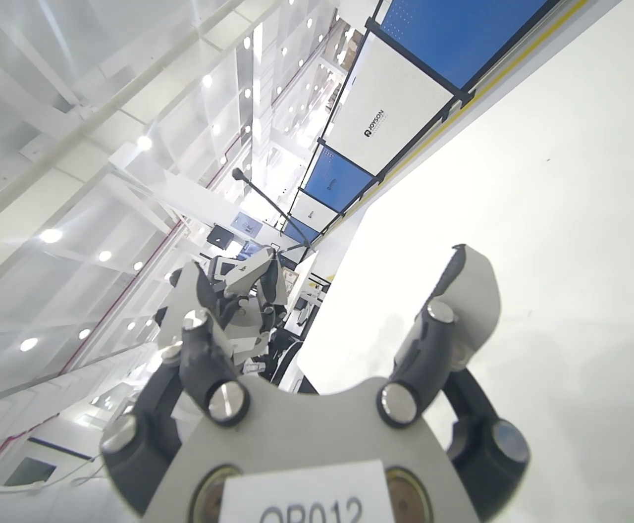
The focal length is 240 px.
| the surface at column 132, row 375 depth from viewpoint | 5.83 m |
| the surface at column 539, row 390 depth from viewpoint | 0.15 m |
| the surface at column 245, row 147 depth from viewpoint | 6.73 m |
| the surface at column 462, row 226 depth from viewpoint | 0.32 m |
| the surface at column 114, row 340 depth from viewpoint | 5.70 m |
